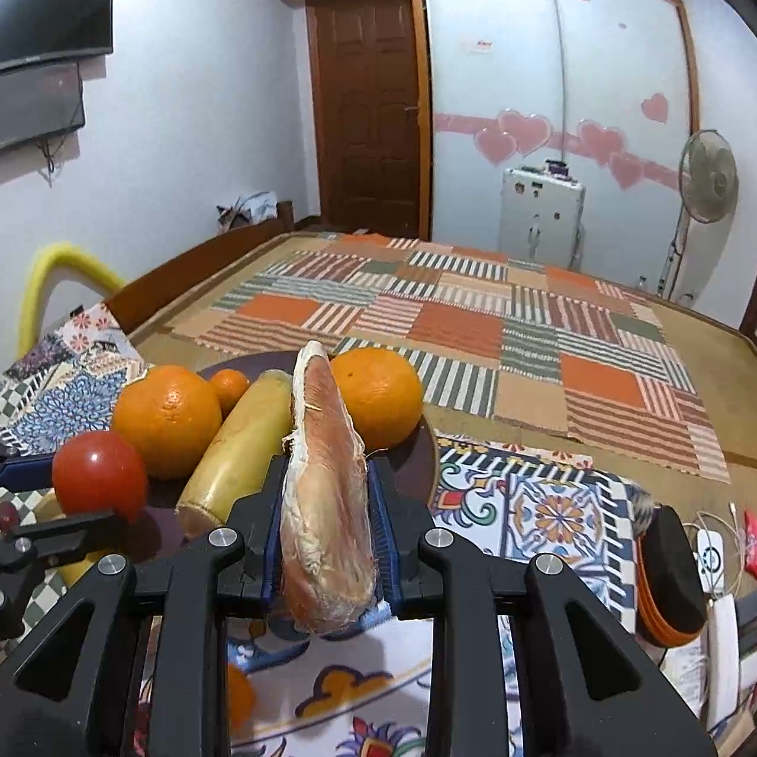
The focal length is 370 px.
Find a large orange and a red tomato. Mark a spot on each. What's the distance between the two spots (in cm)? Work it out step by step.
Large orange: at (380, 386), depth: about 18.5 cm
Red tomato: at (97, 469), depth: about 12.5 cm
Gap in the image plane: about 12.5 cm
Depth gap = 18.5 - 12.5 = 6.0 cm
Total distance = sqrt(gap in the image plane^2 + depth gap^2) = sqrt(12.5^2 + 6.0^2) = 13.9 cm
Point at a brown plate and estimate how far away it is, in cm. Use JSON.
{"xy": [157, 534], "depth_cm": 16.7}
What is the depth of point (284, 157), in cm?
220.9
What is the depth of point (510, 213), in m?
1.328
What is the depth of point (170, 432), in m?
0.172
